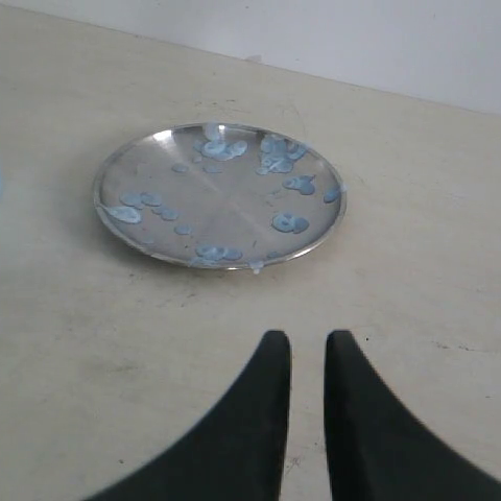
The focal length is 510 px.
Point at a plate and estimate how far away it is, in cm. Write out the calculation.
Position in the image: (198, 195)
Edge pixels: (94, 187), (346, 204)
Apparent span = √((346 - 94)² + (204 - 187)²) = 253 px
Real span ≈ 20.1 cm
Depth = focal length · real span / apparent span = 510 · 20.1 / 253 = 40.5 cm
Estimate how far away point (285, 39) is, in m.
0.651
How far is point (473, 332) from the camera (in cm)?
35.3
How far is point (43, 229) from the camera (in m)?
0.382
